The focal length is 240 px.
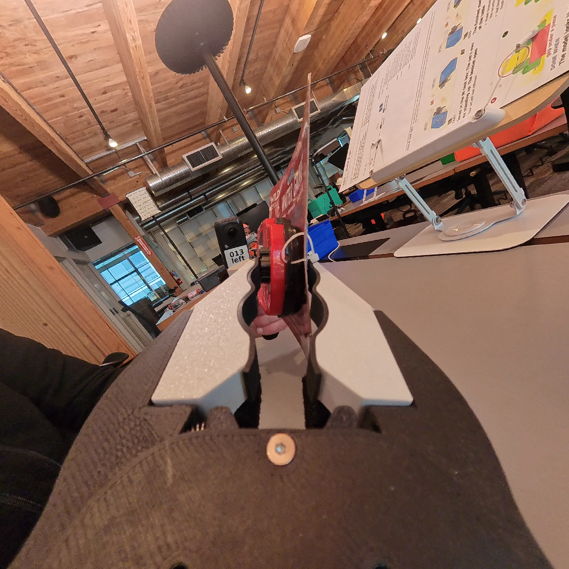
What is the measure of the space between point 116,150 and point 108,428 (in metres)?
5.339

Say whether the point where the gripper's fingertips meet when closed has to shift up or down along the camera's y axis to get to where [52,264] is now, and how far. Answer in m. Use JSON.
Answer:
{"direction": "up", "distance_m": 0.052}

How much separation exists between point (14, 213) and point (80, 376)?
745 millimetres

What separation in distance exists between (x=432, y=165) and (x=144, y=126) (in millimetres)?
4236

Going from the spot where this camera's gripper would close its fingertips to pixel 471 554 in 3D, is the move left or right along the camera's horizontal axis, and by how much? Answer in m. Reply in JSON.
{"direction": "right", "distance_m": 0.029}

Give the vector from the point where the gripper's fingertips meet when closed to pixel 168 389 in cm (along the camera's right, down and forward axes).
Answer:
(-3.2, 4.3, -8.8)

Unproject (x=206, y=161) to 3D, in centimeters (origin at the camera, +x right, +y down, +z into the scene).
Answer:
(-151.5, -239.4, 463.1)

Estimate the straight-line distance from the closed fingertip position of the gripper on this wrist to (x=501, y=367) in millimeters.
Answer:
203

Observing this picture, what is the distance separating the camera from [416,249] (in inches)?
18.86

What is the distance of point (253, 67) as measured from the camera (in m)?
4.187

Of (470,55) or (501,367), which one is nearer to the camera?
(501,367)

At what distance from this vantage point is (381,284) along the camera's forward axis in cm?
44.0

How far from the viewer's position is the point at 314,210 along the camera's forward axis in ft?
11.513

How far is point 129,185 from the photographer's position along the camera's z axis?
15.641 feet

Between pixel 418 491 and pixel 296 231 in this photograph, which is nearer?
pixel 418 491

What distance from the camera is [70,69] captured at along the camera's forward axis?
2497mm

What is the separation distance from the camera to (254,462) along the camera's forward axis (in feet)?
0.156

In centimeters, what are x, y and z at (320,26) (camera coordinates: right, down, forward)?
(62.2, -445.8, 412.5)

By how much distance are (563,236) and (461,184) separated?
181.6 centimetres

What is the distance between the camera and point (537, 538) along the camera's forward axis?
0.117 metres

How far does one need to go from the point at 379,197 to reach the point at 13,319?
2.261 meters

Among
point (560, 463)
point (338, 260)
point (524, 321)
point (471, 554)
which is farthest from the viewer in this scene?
point (338, 260)

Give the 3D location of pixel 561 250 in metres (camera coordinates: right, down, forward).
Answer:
(0.320, -0.039, 0.275)

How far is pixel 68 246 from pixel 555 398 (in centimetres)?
657.1

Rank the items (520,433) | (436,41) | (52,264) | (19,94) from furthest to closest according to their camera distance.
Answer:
(19,94) > (52,264) > (436,41) > (520,433)

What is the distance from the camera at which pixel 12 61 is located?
221.6 cm

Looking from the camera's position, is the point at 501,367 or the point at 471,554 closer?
the point at 471,554
